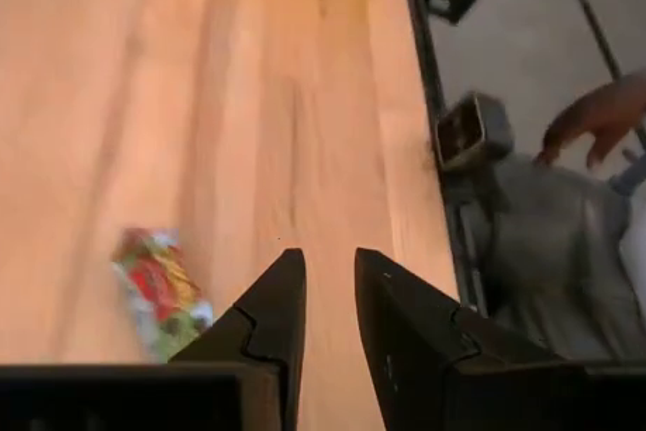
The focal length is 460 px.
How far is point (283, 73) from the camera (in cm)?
33.6
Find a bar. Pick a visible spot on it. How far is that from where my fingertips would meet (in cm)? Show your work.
Where the fingertips would meet: at (326, 261), depth ≈ 11.0 cm
Bar: at (156, 293), depth ≈ 22.3 cm
Forward = object depth − fingertip depth = 22.3 − 11.0 = 11.3 cm
Right of the fingertips ≈ -7.2 cm
Down from the fingertips ≈ 3.6 cm
Total distance = √(forward² + right² + down²) = √(11.3² + (-7.2)² + 3.6²) = 13.9 cm
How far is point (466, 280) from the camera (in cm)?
30.2
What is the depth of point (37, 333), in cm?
21.6
